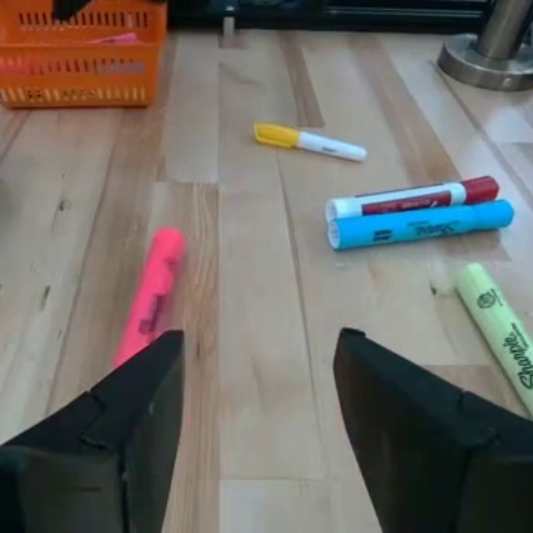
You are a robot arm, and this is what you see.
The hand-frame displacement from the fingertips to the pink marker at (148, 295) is 4.7 cm to the left, 4.1 cm down and 13.2 cm forward.
